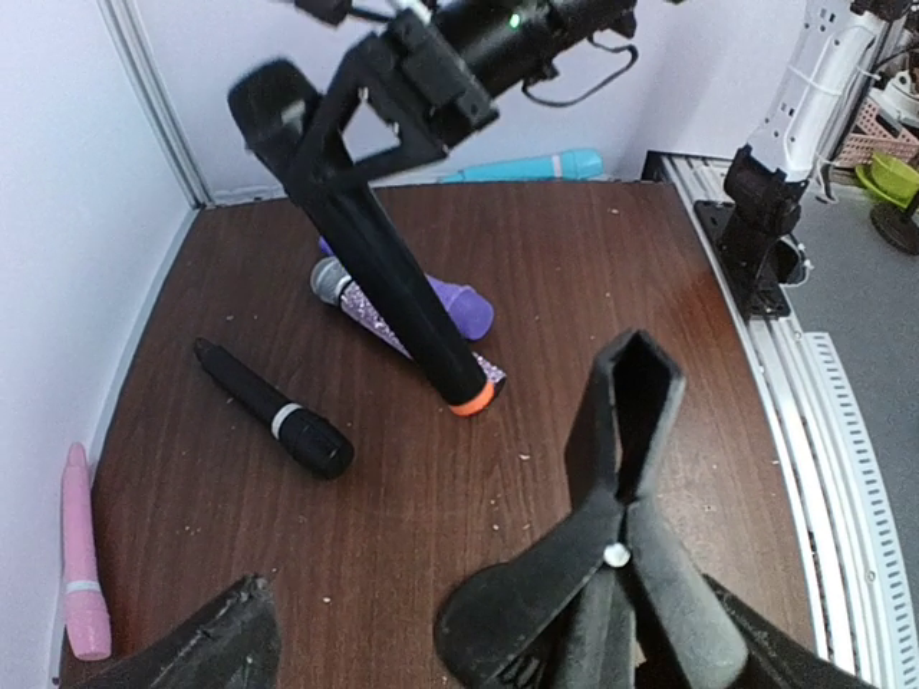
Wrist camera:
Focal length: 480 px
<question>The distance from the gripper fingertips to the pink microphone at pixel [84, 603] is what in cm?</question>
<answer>43.7 centimetres</answer>
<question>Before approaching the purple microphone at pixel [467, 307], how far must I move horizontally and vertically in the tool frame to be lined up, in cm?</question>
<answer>left 0.9 centimetres / down 5.6 centimetres</answer>
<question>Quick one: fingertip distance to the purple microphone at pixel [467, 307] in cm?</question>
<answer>37.3 centimetres</answer>
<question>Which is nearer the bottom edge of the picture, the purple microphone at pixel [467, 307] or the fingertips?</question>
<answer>the fingertips</answer>
